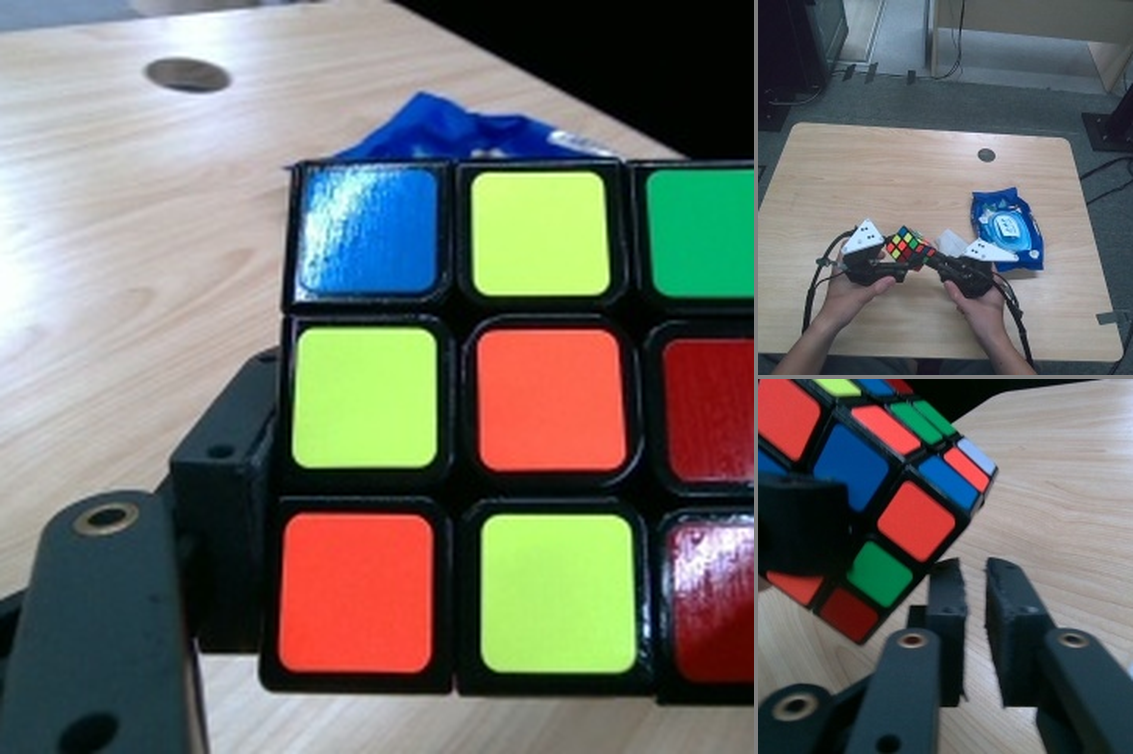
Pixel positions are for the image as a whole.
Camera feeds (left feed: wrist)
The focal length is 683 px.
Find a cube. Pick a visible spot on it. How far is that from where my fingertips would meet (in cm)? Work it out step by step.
Where the fingertips would meet: at (513, 416), depth ≈ 11.2 cm
Cube: at (547, 425), depth ≈ 7.5 cm
Forward = object depth - fingertip depth = 7.5 - 11.2 = -3.7 cm
Right of the fingertips ≈ 0.0 cm
Down from the fingertips ≈ -0.1 cm
Total distance = sqrt(forward^2 + right^2 + down^2) = sqrt((-3.7)^2 + 0.0^2 + (-0.1)^2) = 3.7 cm
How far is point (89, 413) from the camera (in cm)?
22.4
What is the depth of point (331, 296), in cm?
8.0
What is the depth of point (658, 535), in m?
0.073
